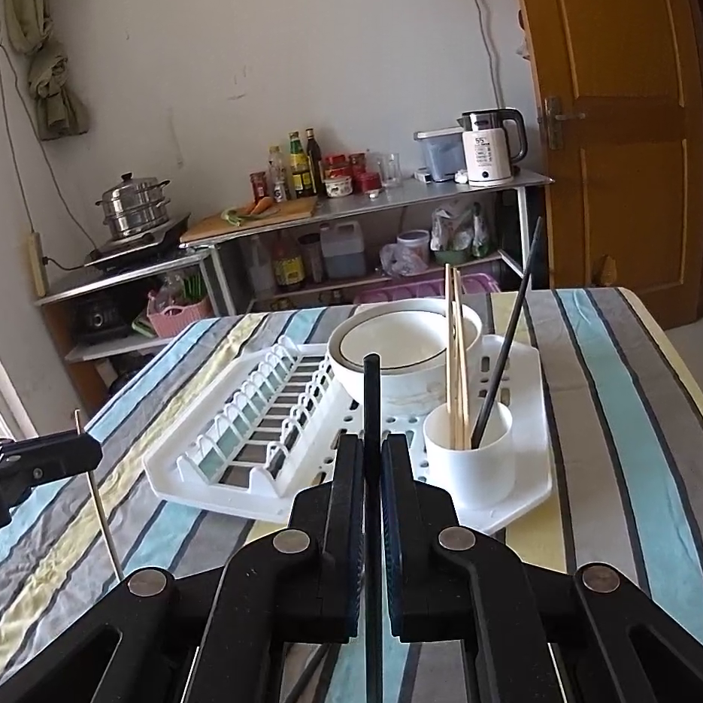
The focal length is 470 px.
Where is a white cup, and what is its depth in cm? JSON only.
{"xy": [476, 477], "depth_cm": 31.4}
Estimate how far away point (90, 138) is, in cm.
160.8
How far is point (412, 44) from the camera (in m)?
1.540
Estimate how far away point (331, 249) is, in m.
1.736
